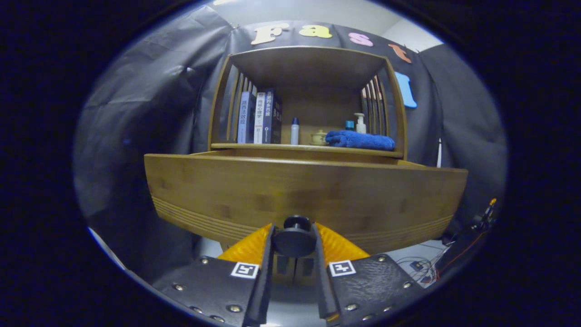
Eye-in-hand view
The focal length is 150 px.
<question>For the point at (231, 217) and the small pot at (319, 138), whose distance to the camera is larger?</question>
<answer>small pot at (319, 138)</answer>
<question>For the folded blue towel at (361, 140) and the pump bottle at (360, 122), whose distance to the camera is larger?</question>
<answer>pump bottle</answer>
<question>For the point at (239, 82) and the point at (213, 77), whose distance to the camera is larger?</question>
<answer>point at (213, 77)</answer>
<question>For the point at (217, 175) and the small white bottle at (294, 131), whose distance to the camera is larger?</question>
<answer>small white bottle at (294, 131)</answer>
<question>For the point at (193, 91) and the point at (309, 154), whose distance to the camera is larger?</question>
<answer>point at (193, 91)</answer>
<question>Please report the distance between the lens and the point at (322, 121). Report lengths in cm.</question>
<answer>66.4</answer>
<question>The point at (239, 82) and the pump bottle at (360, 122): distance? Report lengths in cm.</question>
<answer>53.8</answer>
